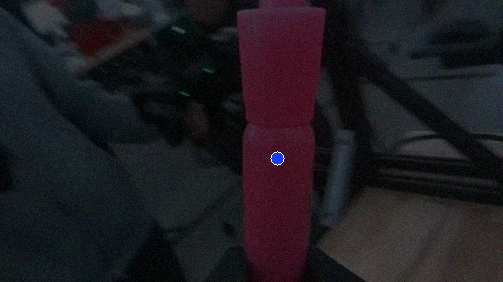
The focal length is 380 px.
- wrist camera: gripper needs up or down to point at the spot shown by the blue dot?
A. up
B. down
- A
